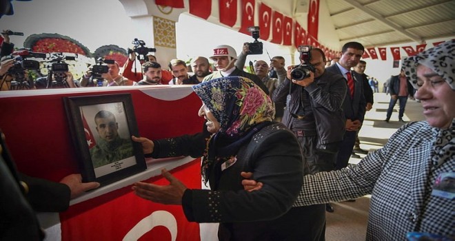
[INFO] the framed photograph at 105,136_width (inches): 11.1
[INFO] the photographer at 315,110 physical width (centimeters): 47.2
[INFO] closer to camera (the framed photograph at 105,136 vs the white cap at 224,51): framed photograph
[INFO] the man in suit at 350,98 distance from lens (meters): 2.897
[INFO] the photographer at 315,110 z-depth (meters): 2.356
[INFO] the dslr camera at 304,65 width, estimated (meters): 0.145
